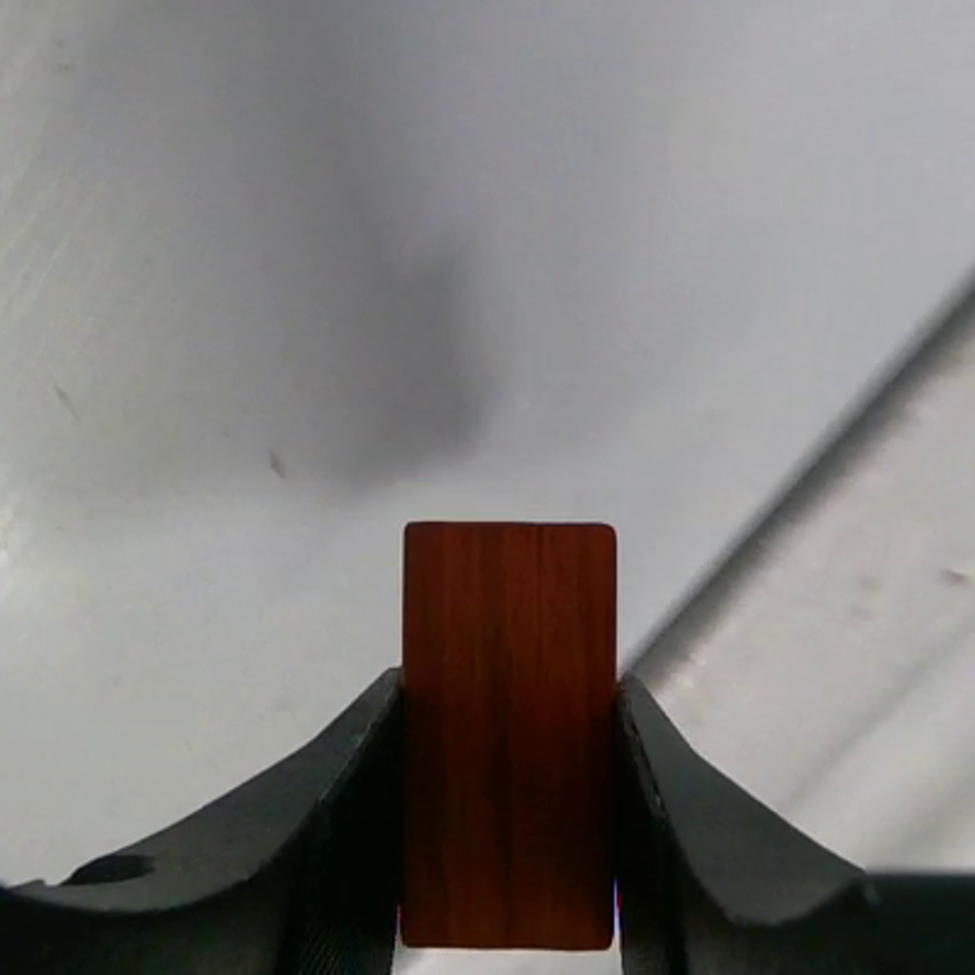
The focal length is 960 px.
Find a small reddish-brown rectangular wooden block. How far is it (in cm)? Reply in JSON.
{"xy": [508, 603], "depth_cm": 12.7}
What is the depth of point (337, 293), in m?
0.169
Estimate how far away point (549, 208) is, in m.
0.178
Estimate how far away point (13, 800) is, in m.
0.198
